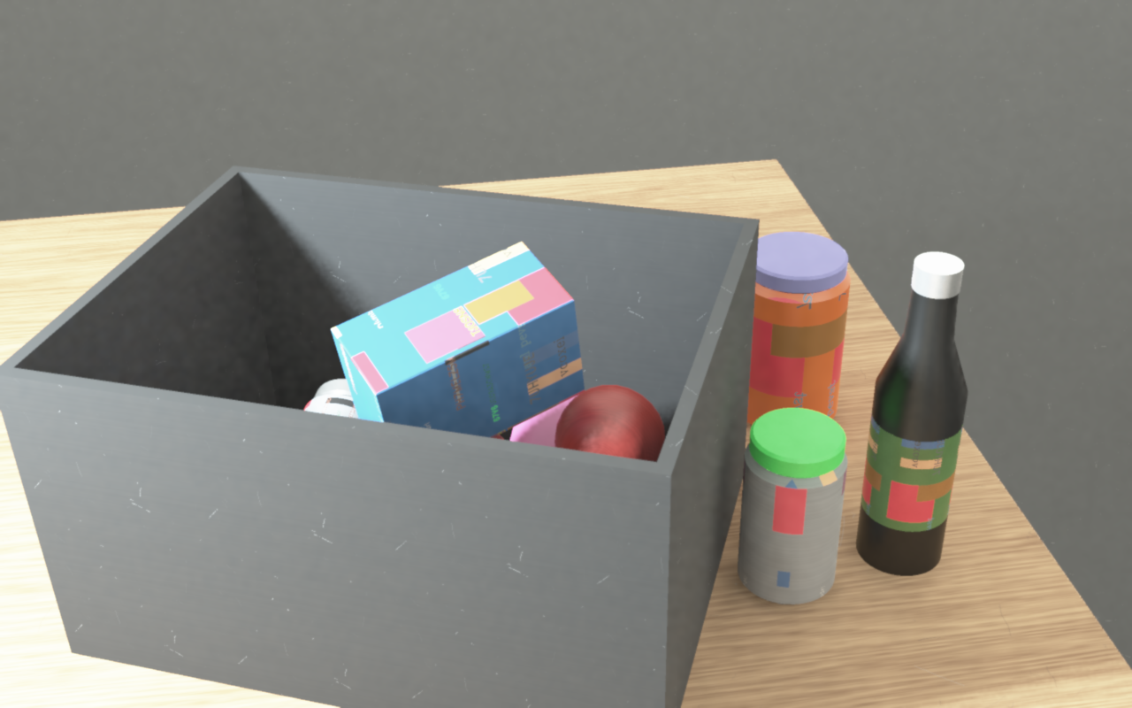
The spot at (432, 280) nearer to the lens than the jar seen at (791, 505)? (yes/no)

No.

The spot at (406, 79) or the box seen at (467, 350), farther from camera?

spot at (406, 79)

I want to know how far the bottle seen at (915, 429) is from the camera. [cm] No need to be exact. Number only.

88

